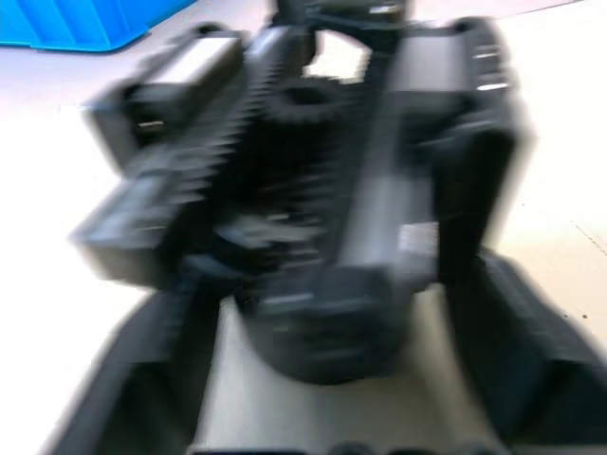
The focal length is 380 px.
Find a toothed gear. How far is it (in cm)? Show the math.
Position in the image: (302, 101)
Edges: (266, 101), (345, 101)
Apparent size = 345 − 266 = 79 px
Physical size ≈ 1.5 cm
Distance = focal length × physical size / apparent size = 380 × 1.5 / 79 = 7.2 cm
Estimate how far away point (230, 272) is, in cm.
6.7
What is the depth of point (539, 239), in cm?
10.4
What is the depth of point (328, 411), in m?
0.08
